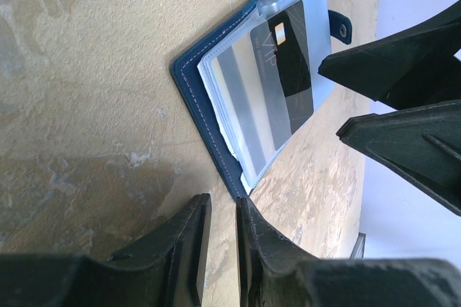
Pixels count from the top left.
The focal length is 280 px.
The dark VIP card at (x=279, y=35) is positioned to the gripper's right.
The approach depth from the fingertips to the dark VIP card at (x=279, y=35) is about 3.3 in.
